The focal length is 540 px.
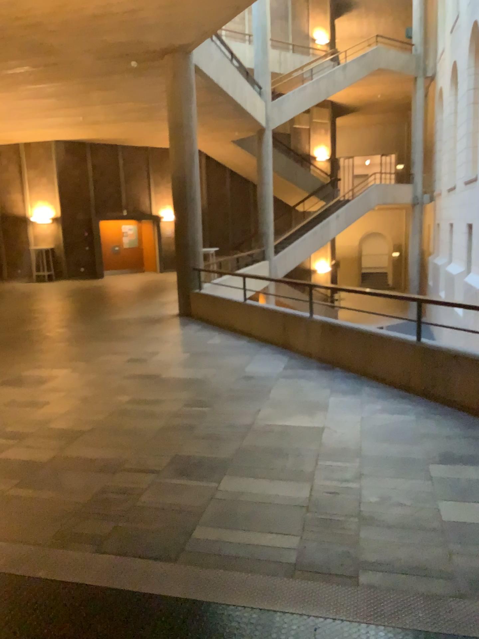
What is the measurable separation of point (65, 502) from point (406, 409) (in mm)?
2935

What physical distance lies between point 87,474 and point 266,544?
146 cm

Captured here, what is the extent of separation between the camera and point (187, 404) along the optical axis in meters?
4.98

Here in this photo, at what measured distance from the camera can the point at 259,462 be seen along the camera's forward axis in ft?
12.4

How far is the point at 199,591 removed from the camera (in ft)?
7.96

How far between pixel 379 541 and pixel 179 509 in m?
1.15

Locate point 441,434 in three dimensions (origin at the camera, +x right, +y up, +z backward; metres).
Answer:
(1.58, -0.95, -4.17)

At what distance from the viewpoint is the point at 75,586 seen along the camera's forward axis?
2.49 metres

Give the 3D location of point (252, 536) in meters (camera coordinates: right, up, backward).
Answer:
(0.07, -1.21, -2.88)

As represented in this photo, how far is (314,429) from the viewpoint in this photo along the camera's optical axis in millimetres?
4344

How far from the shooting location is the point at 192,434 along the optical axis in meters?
4.33

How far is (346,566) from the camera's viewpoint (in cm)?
260

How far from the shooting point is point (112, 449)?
405cm

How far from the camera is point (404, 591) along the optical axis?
2.41 metres

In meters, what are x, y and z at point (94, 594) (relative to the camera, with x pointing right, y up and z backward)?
(-0.66, -1.29, -2.44)

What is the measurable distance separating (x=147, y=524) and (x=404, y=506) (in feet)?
4.89
